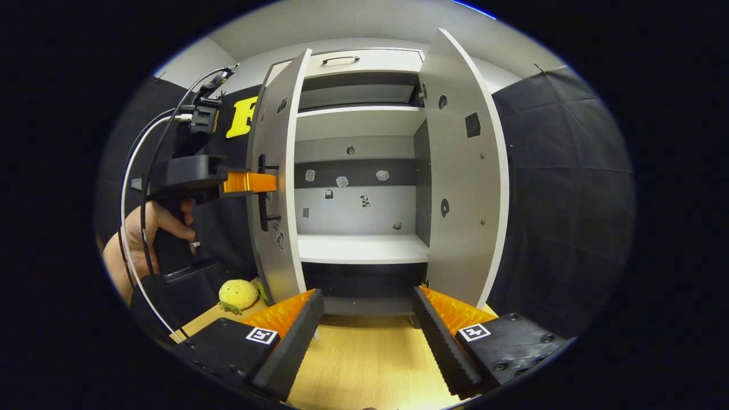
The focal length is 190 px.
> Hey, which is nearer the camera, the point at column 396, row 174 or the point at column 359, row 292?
the point at column 359, row 292
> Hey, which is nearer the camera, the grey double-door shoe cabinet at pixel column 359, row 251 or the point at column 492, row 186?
the point at column 492, row 186
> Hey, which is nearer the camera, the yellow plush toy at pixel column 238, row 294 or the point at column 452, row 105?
the point at column 452, row 105
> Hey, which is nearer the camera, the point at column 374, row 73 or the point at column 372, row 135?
the point at column 374, row 73
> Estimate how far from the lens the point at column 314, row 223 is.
76.3 cm
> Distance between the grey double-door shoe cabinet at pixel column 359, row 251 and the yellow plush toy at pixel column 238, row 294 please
61.4 cm
